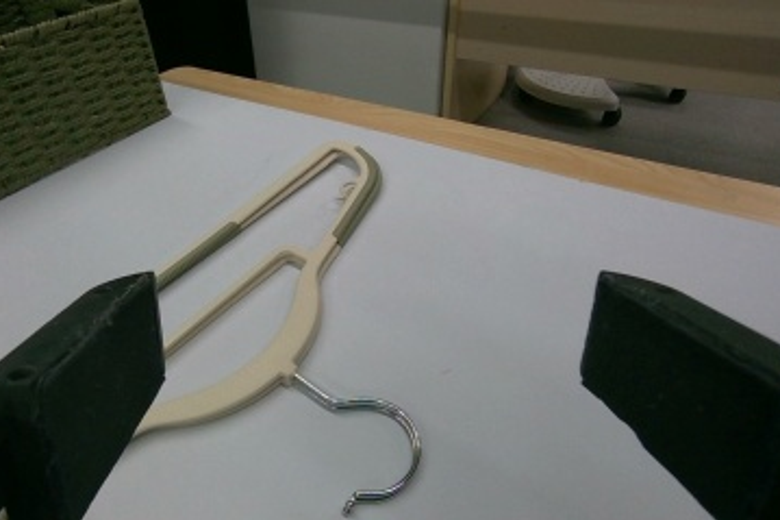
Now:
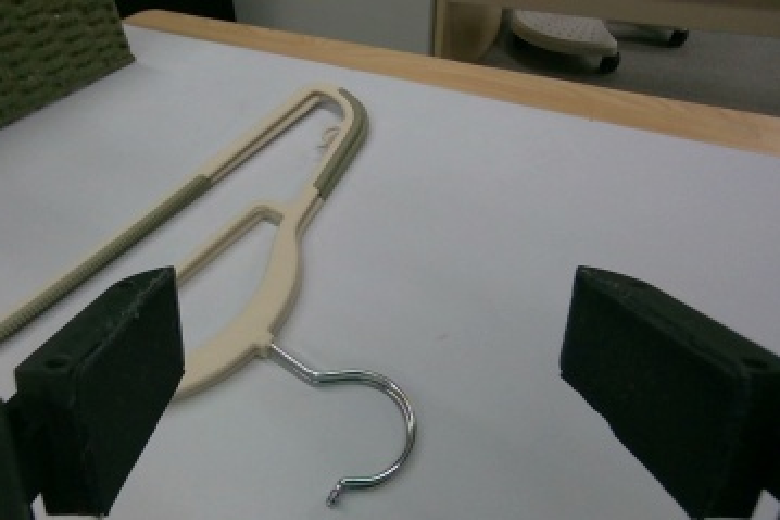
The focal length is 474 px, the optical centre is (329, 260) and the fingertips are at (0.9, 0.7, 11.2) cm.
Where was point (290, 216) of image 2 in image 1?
[311, 261]
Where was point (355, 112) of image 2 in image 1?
[370, 168]
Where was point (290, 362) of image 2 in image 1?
[311, 390]
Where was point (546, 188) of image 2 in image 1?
[540, 242]
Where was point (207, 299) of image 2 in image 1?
[235, 334]
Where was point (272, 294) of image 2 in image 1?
[296, 330]
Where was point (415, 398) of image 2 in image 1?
[421, 426]
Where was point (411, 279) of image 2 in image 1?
[420, 320]
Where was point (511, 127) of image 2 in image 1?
[509, 185]
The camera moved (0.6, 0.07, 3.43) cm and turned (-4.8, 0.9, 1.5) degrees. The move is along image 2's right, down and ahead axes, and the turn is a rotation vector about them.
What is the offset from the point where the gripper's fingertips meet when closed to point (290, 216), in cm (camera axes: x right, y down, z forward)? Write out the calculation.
Match in image 1: (311, 261)
Lens distortion: small
Without the rotation = (311, 261) rotated by (4.8, -0.9, -1.5) degrees = (303, 222)
Shift in x = 303 - 290 = 13 px
Pixels from centre = 303 - 329 = -26 px
Depth = (focal length × move right - pixels from centre × move ahead) / shift = (474 × 0.6 - (-26) × 3.43) / 13 = (284.4 - (-89.18)) / 13 = 373.58 / 13 = 28.7 cm
Right of the camera = (x - centre x) × depth / focal length = (290 - 329) × 28.7 / 474 = -2.4 cm
Down from the camera = (y - centre y) × depth / focal length = (216 - 260) × 28.7 / 474 = -2.7 cm
From the fingertips = (right, down, depth) - fingertips = (-2.4, -2.7, 28.7) - (0.9, 0.7, 11.2) = (-3.3, -3.4, 17.5) cm
Between the fingers? no
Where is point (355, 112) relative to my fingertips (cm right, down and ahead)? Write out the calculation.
Match in image 1: (370, 168)
Lens distortion: small, but the parallax is too slight for a reliable depth
Estimated depth ≈ 34.4 cm
Right of the camera = (x - centre x) × depth / focal length = (355 - 329) × 34.4 / 474 = 1.9 cm
Down from the camera = (y - centre y) × depth / focal length = (112 - 260) × 34.4 / 474 = -10.7 cm
From the fingertips = (right, down, depth) - fingertips = (1.9, -10.7, 34.4) - (0.9, 0.7, 11.2) = (1.0, -11.4, 23.2) cm
Between the fingers? no
